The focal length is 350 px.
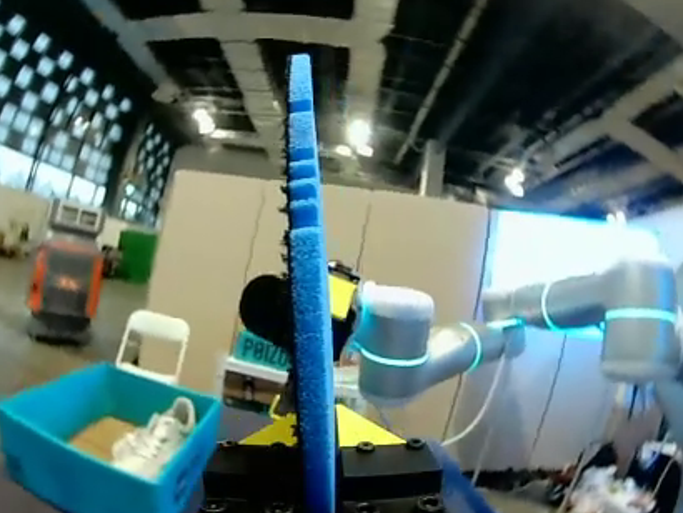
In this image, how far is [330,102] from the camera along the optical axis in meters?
6.287

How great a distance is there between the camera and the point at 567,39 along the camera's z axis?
3457 mm

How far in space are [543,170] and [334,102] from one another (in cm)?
431.7

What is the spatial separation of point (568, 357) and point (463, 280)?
1.053 m

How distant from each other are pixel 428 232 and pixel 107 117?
299.80 inches

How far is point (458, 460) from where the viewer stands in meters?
2.071

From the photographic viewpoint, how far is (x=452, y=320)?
2157 mm

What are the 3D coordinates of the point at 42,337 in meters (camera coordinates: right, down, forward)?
(-3.191, 0.827, 2.686)

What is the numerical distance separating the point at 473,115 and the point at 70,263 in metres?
6.403

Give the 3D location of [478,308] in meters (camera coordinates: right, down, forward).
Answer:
(0.886, 0.328, 2.128)

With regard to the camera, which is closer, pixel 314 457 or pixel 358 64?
pixel 314 457

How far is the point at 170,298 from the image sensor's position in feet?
8.179

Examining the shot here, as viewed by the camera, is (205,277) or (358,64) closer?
(205,277)

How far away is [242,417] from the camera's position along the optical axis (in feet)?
3.025

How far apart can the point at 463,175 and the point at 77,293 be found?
22.845 ft

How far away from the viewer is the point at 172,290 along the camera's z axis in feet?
8.192

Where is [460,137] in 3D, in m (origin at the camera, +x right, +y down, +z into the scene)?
(2.333, -2.332, 6.339)

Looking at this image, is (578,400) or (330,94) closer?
(578,400)

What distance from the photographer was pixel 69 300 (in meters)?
2.787

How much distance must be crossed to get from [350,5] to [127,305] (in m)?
5.597

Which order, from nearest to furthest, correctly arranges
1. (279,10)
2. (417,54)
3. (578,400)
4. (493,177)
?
(578,400) < (279,10) < (417,54) < (493,177)

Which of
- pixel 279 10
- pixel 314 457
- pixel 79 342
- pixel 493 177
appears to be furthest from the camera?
pixel 493 177

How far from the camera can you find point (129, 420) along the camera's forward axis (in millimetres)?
650
